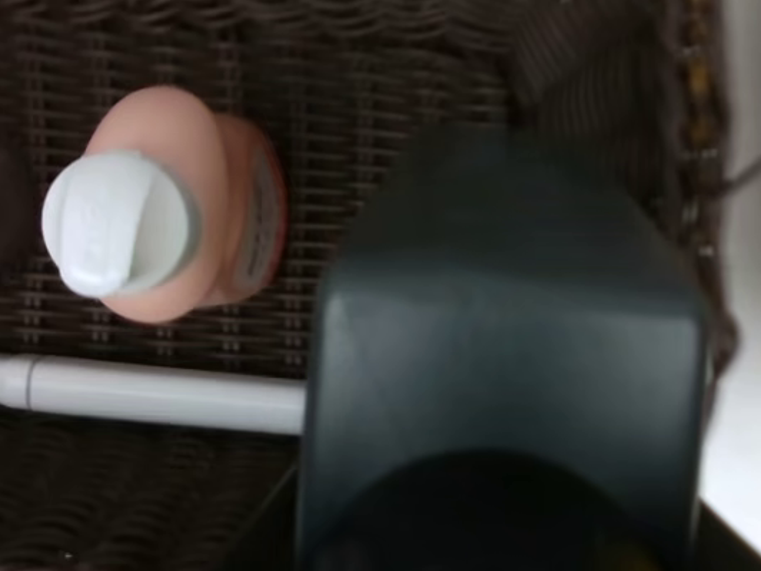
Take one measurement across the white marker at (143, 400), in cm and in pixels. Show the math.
Real span ≈ 1.6 cm
Opposite edges: (142, 421), (147, 367)
Span in pixels = √((147 - 142)² + (421 - 367)²) = 54 px
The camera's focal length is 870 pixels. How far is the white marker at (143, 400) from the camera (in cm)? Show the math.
Distance from the camera = focal length · real span / span in pixels = 870 · 1.6 / 54 = 25.8 cm
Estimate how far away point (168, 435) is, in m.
0.266
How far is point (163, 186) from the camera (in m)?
0.171
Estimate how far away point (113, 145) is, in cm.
18.0
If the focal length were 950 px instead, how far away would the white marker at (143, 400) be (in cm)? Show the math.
Distance from the camera = focal length · real span / span in pixels = 950 · 1.6 / 54 = 28.1 cm
